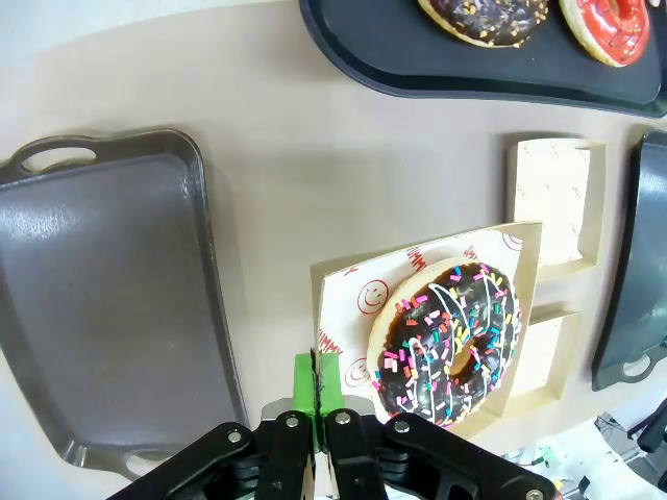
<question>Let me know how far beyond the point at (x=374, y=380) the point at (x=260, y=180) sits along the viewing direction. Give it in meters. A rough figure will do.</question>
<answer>Seen from the camera, the point at (x=260, y=180) lies further off than the point at (x=374, y=380) by about 0.15 metres.</answer>
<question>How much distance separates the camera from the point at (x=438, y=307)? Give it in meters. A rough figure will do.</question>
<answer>The scene depth at the point at (x=438, y=307) is 0.16 metres.</answer>
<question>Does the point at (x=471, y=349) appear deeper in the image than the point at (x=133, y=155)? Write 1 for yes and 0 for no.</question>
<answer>0</answer>
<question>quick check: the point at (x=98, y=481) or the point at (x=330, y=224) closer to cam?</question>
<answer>Of the point at (x=98, y=481) and the point at (x=330, y=224), the camera is closer to the point at (x=330, y=224).</answer>
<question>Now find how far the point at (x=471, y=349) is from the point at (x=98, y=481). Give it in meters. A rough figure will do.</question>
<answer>distance from the point at (x=98, y=481) to the point at (x=471, y=349) is roughly 0.55 metres</answer>
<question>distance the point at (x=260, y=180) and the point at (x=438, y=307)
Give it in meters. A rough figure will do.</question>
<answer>In the real scene, the point at (x=260, y=180) and the point at (x=438, y=307) are separated by 0.21 metres, point to point.</answer>
